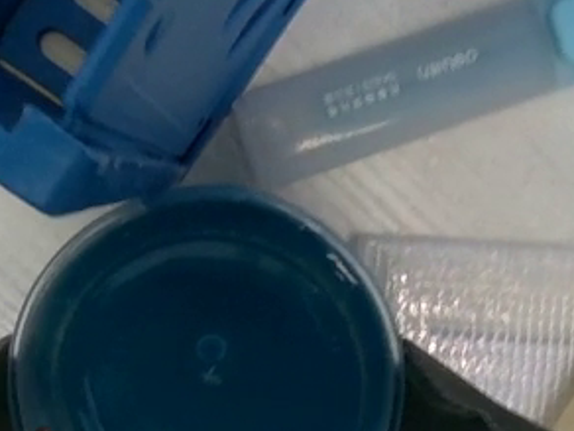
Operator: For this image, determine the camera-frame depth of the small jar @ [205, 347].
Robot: 12.3 cm
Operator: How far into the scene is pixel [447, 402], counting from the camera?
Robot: 10.8 cm
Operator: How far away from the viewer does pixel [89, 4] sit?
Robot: 18.4 cm
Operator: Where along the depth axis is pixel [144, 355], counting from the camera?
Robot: 12.3 cm
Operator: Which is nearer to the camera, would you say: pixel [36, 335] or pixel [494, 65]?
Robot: Pixel [36, 335]
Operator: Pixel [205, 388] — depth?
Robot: 12.3 cm
